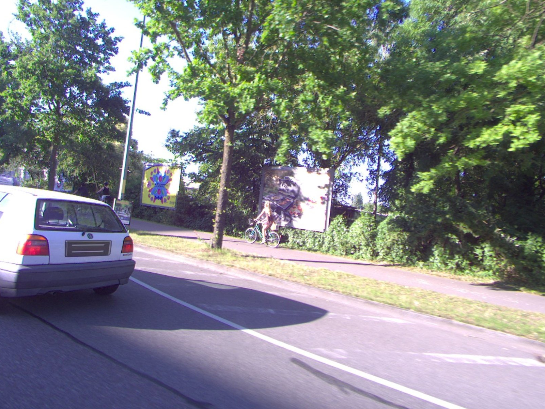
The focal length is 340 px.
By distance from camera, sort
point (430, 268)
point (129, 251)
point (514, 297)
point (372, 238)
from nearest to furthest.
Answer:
point (129, 251) → point (514, 297) → point (430, 268) → point (372, 238)

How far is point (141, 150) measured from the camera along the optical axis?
31351 millimetres

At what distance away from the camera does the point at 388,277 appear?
9.85 m

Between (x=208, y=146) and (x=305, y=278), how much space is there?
11.4 m

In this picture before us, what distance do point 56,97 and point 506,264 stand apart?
17.8 m

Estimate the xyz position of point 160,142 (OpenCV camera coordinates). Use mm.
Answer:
(-6342, -3367, 18890)

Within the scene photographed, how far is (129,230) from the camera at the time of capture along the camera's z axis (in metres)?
4.63

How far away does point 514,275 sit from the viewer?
11.5m

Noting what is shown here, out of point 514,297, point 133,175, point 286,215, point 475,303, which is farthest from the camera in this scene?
point 133,175

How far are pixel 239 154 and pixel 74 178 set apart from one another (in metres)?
17.4

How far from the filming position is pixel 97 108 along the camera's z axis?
49.0 feet

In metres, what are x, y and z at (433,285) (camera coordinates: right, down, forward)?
(4.49, 2.18, 9.50)

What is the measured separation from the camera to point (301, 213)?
16.2 metres

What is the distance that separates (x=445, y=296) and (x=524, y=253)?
17.1ft

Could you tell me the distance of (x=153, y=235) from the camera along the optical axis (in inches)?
516

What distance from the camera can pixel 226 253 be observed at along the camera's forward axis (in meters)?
10.00

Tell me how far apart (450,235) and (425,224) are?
882mm

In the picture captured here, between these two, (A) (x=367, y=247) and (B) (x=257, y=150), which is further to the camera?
(B) (x=257, y=150)

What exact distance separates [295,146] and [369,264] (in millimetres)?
6099

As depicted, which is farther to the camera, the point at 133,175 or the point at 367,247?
the point at 133,175

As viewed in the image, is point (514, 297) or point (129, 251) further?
point (514, 297)

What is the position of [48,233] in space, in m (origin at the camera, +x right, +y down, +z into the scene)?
(-2.33, 0.29, 3.41)

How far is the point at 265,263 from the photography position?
979 centimetres
